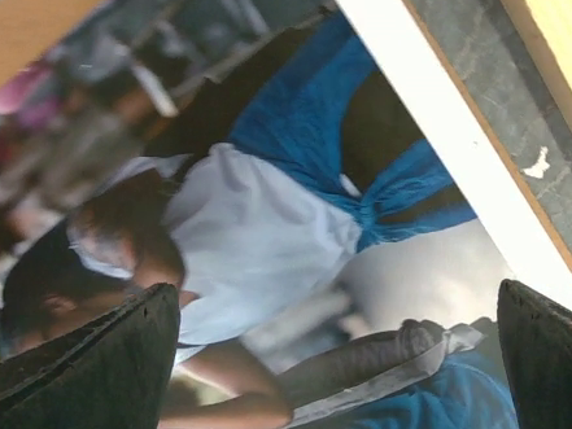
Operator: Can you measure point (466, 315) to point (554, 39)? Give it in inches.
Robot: 3.8 in
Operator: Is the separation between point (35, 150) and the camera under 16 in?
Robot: yes
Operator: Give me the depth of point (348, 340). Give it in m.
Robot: 0.201 m
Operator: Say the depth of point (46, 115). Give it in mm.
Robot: 189 mm
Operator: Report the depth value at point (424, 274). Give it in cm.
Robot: 19.1 cm
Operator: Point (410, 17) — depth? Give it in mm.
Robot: 168 mm
